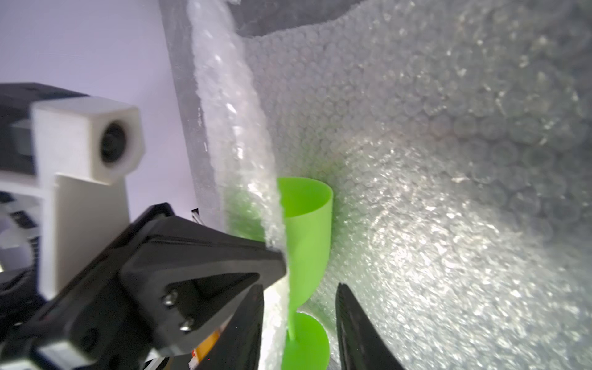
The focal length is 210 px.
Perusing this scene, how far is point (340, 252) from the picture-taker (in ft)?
0.623

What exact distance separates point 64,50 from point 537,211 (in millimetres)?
708

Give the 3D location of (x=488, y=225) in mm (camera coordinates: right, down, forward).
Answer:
(97, 22, 106)

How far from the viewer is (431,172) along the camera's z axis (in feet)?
0.392

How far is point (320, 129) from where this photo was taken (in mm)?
176

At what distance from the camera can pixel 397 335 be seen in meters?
0.163

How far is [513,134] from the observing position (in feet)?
0.302

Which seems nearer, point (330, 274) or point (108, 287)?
point (108, 287)

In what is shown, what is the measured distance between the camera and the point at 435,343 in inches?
5.54

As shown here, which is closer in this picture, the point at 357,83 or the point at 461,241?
the point at 461,241

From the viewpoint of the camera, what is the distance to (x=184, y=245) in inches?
4.32

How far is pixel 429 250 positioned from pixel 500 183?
2.08 inches

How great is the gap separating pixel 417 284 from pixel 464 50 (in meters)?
0.131

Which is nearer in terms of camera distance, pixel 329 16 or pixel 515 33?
pixel 515 33

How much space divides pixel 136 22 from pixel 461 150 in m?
0.663

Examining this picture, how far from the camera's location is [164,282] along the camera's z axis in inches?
3.99

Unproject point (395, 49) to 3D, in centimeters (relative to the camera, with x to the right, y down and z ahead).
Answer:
(5.7, -7.0, 12.0)

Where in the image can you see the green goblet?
[307,230]
